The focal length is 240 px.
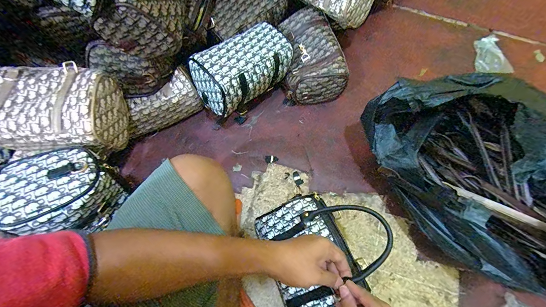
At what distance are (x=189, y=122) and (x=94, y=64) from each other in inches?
9.30

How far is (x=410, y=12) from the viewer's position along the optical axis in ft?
2.764

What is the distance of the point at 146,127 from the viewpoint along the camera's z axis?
609mm

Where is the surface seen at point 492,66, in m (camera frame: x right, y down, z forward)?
(0.682, -0.270, 0.757)

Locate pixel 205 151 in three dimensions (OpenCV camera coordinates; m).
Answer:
(-0.177, -0.005, 0.635)

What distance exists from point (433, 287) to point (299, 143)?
1.491 feet

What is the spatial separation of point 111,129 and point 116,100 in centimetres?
6.2

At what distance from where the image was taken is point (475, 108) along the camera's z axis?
491mm

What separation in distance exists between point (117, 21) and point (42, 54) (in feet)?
0.965

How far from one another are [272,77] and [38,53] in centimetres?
53.5

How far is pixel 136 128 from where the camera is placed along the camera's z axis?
1.958 feet

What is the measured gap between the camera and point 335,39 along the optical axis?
23.96 inches

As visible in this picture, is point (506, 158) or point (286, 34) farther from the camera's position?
point (286, 34)

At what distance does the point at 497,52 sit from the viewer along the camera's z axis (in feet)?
2.531

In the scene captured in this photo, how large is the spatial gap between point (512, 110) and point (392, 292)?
17.36 inches

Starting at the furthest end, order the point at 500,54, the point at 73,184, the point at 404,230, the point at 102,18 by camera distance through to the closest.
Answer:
the point at 500,54 → the point at 404,230 → the point at 102,18 → the point at 73,184

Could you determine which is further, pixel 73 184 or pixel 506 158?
pixel 506 158

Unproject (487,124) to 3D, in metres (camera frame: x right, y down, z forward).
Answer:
(0.433, -0.059, 0.491)

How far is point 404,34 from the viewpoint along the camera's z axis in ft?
2.629

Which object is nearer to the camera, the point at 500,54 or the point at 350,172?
the point at 350,172

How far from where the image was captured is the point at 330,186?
61.5cm

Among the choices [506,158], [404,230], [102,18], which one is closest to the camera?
[102,18]

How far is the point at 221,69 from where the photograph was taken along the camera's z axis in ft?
1.648
